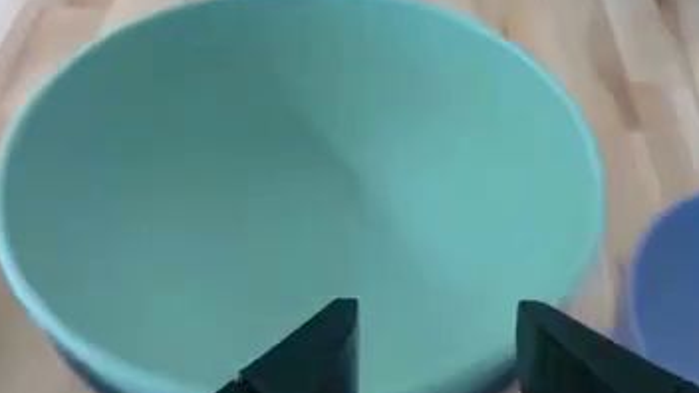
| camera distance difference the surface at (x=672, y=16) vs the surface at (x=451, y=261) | 27.9 cm |
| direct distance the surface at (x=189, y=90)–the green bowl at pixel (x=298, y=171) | 4.5 cm |
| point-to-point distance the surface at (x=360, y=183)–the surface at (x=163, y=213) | 6.6 cm |
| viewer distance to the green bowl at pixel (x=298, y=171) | 22.4 cm |
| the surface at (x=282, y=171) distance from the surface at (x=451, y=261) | 6.6 cm |
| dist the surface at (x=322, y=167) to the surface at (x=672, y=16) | 38.2 cm |
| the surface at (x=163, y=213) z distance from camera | 20.0 cm |
